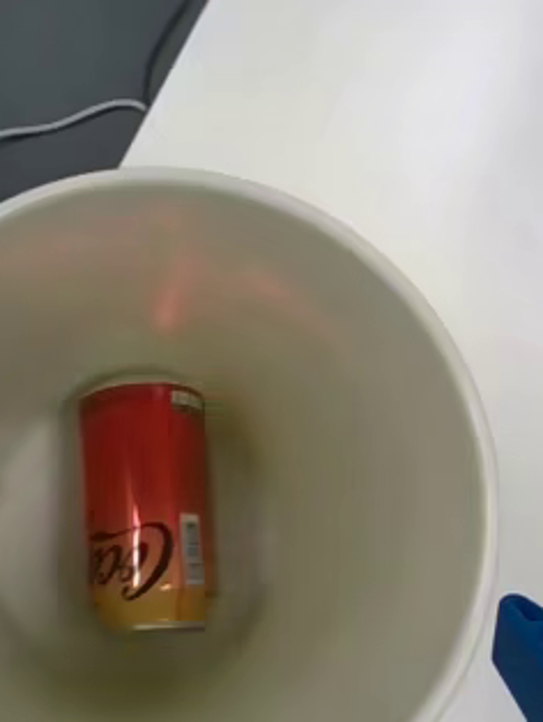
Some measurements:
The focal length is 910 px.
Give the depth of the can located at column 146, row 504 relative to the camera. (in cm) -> 42.2
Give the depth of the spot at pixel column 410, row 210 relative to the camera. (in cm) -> 58.7
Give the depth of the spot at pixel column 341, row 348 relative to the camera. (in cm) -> 34.9
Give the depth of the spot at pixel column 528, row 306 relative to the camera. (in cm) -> 58.4
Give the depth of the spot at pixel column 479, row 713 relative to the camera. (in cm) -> 50.9
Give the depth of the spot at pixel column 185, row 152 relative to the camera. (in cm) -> 56.6
